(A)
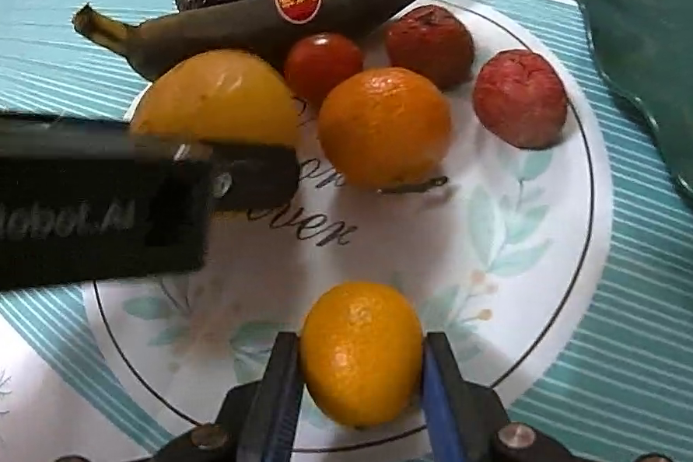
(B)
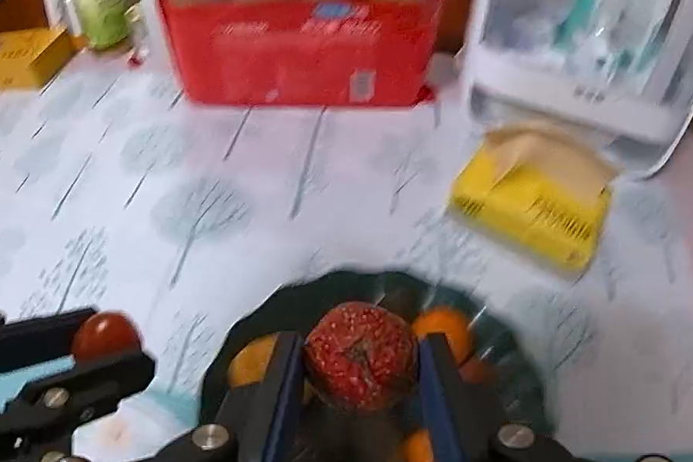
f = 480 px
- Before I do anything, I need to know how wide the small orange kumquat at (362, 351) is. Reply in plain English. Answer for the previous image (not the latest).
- 29 millimetres or so.
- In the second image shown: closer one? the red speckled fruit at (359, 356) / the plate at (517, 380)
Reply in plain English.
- Pretty sure it's the red speckled fruit.
